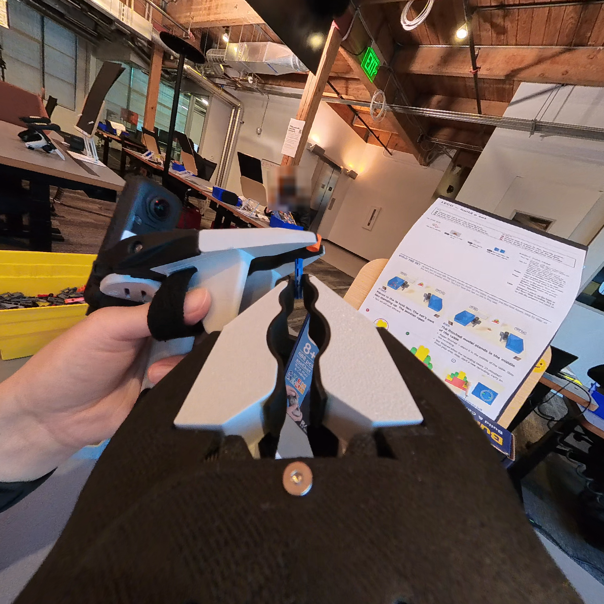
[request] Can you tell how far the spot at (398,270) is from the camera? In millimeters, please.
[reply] 502 mm.
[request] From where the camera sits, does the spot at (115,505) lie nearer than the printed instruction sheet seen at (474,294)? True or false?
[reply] True.
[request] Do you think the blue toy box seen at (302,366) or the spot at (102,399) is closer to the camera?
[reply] The spot at (102,399).
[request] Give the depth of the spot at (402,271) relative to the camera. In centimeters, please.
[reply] 50.0 cm.
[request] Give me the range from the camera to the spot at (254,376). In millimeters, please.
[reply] 76 mm.
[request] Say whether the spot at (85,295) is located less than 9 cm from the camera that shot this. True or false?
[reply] False.
